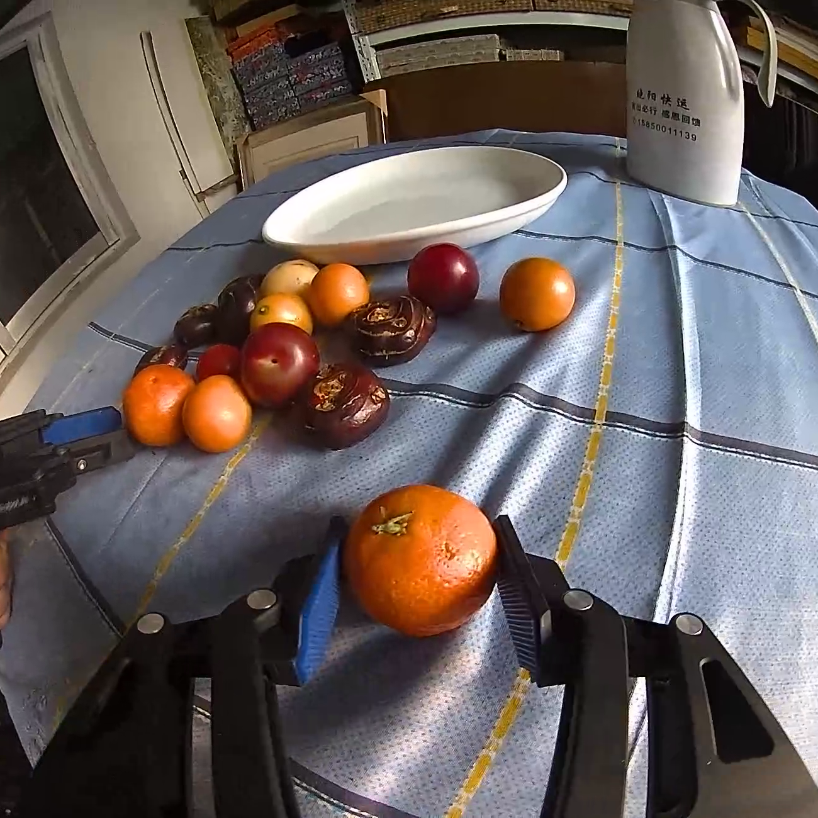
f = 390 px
The move from the tangerine at pixel <155, 396> to the white jug at pixel <669, 146> in camera left/right, up/down and forward/back is 40 cm right, 28 cm up and 10 cm forward.
In terms of distance from the viewer, the orange at pixel <420, 549> is, compared with the white plate at pixel <379, 211>, closer.
Along the image's vertical axis, the orange at pixel <420, 549> is displaced from the white plate at pixel <379, 211> in this direction: down.
To reach the orange at pixel <420, 549>, the tangerine would have to move horizontally in the image, toward the right.
If the robot picked up the tangerine, it would carry it to the white plate at pixel <379, 211> by moving it to the right in the frame.
